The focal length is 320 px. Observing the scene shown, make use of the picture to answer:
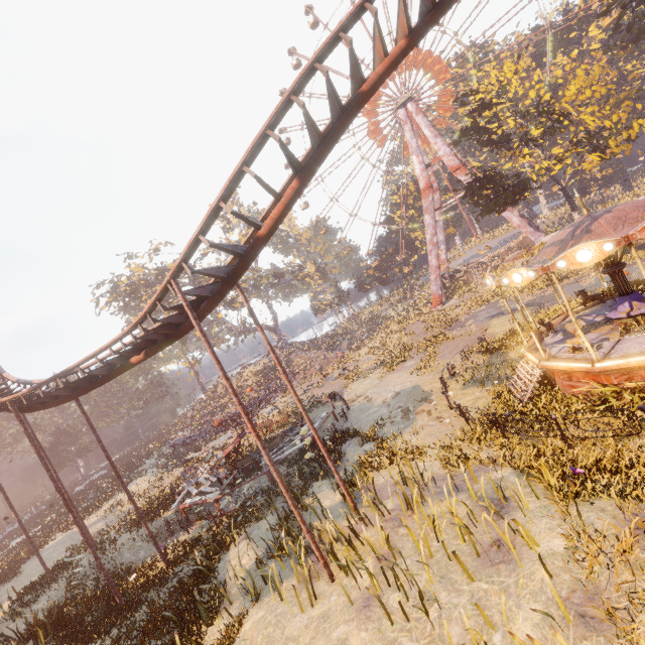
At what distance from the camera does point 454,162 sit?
136 ft

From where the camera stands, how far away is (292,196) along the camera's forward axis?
321 inches

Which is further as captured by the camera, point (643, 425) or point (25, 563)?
point (25, 563)

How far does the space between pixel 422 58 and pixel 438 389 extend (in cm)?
4569

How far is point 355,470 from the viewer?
14.8 meters

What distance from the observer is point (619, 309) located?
12219 millimetres

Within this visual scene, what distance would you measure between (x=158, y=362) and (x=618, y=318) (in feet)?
243

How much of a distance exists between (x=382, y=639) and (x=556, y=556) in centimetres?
376

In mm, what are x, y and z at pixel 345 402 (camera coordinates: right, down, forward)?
(1590, 5617, 22609)

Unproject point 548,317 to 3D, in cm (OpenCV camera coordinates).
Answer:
(1334, -27, 1902)

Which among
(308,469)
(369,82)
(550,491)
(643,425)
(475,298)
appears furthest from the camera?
(475,298)

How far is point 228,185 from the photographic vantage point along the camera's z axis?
24.4ft

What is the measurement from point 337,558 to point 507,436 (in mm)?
7081

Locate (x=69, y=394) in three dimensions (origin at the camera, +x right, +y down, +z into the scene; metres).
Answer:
(-10.30, 2.93, 13.11)

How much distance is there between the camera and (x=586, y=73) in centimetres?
2578

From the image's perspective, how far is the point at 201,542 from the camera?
1561cm

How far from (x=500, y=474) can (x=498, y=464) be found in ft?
1.49

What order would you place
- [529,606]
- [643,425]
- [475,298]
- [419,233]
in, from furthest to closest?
[419,233] > [475,298] > [643,425] > [529,606]

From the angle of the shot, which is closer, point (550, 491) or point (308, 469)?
point (550, 491)

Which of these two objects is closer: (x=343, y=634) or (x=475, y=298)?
(x=343, y=634)

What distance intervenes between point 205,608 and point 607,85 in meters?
40.8

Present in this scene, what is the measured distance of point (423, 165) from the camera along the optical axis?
143 ft

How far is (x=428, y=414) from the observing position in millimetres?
16109
